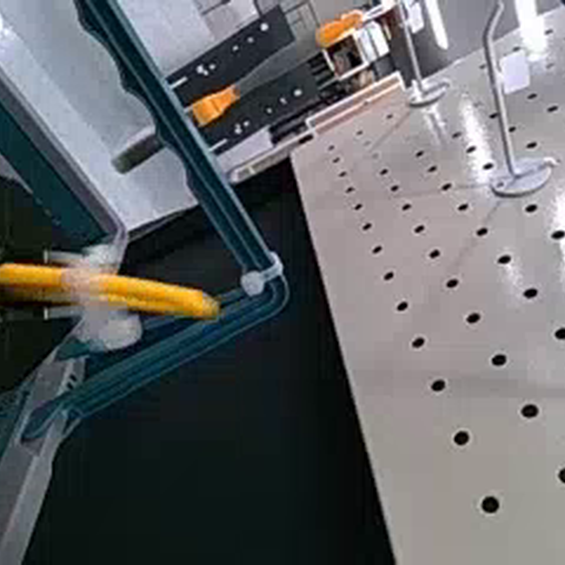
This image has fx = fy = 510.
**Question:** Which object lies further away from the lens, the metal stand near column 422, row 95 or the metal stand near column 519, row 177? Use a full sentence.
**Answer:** In terms of distance to the camera, between the metal stand near column 422, row 95 and the metal stand near column 519, row 177 the larger belongs to the metal stand near column 422, row 95.

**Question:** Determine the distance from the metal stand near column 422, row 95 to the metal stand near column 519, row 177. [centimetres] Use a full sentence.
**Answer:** The metal stand near column 422, row 95 and the metal stand near column 519, row 177 sit about 17.5 centimeters from each other.

